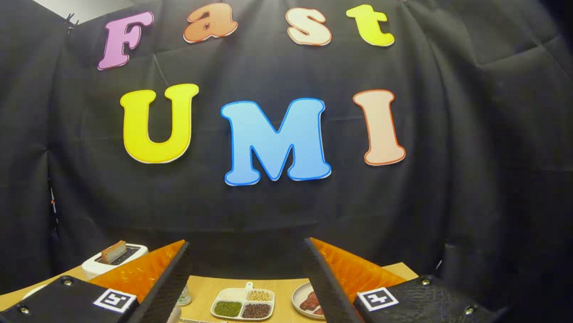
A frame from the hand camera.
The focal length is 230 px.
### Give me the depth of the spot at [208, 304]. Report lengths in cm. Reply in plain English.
The depth of the spot at [208, 304] is 49.7 cm.

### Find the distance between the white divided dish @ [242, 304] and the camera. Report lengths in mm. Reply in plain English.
The estimated depth of the white divided dish @ [242, 304] from the camera is 498 mm.

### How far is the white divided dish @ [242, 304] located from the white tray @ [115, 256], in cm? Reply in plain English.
The Euclidean distance from the white divided dish @ [242, 304] to the white tray @ [115, 256] measures 36.1 cm.

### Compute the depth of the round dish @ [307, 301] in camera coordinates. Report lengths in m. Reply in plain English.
In this image, the depth of the round dish @ [307, 301] is roughly 0.517 m.

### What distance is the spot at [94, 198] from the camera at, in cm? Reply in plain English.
Looking through the camera, the spot at [94, 198] is about 67.1 cm away.

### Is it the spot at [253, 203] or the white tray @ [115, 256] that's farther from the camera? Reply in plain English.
As for the spot at [253, 203] and the white tray @ [115, 256], the farther away is the spot at [253, 203].

